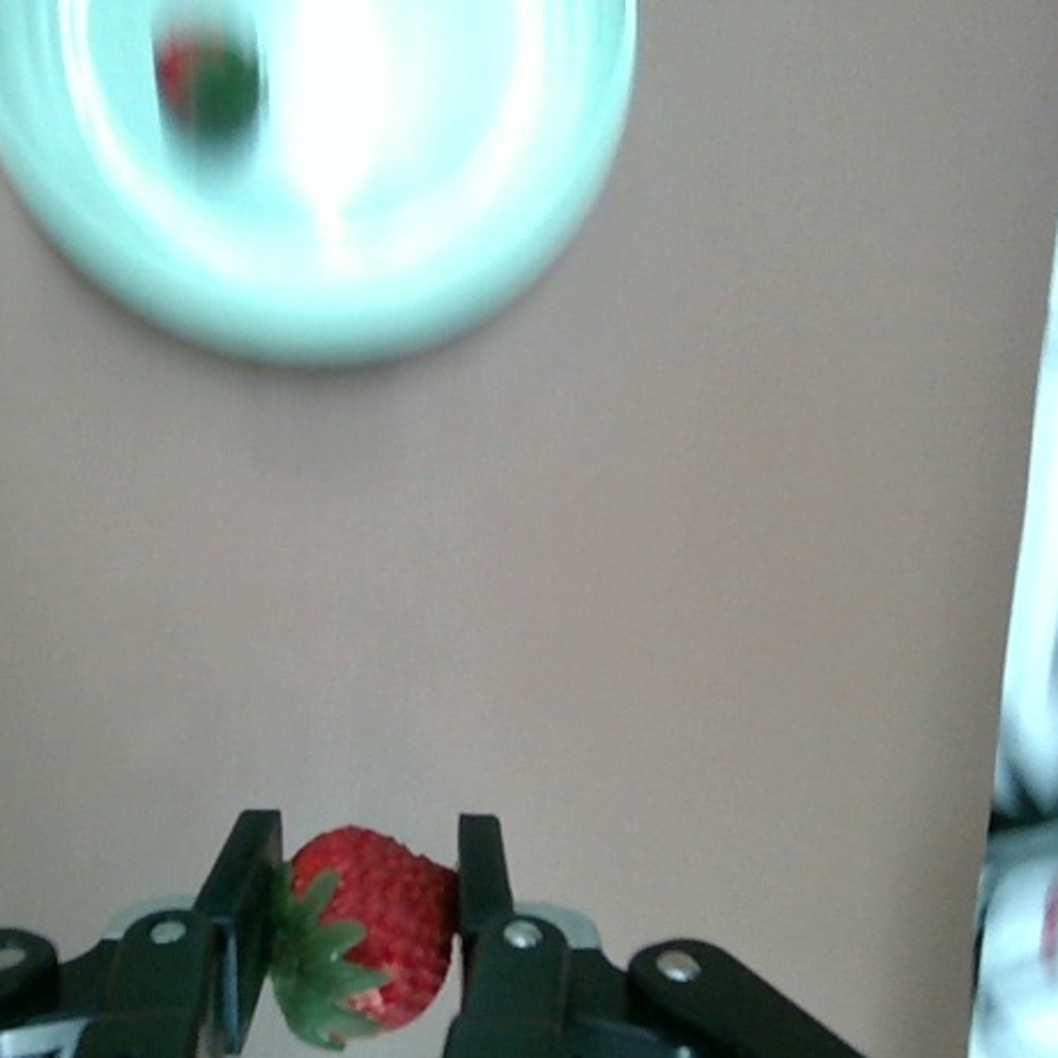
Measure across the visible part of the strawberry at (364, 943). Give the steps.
Real span ≈ 3.0 cm
Edges: (364, 829), (364, 1036)
Apparent span = 1036 - 829 = 207 px
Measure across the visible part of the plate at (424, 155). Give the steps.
Real span ≈ 17.5 cm
Edges: (12, 184), (601, 184)
Apparent span = 601 - 12 = 589 px
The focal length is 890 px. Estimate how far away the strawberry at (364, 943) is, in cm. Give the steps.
Depth = focal length × real span / apparent span = 890 × 3.0 / 207 = 12.9 cm
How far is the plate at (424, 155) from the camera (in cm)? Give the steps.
Depth = focal length × real span / apparent span = 890 × 17.5 / 589 = 26.4 cm
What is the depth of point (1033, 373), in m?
0.326
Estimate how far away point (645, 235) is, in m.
0.303
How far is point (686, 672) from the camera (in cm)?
32.3
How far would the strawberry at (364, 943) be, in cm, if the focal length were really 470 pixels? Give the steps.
Depth = focal length × real span / apparent span = 470 × 3.0 / 207 = 6.8 cm
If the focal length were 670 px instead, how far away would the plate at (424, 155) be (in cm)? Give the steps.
Depth = focal length × real span / apparent span = 670 × 17.5 / 589 = 19.9 cm
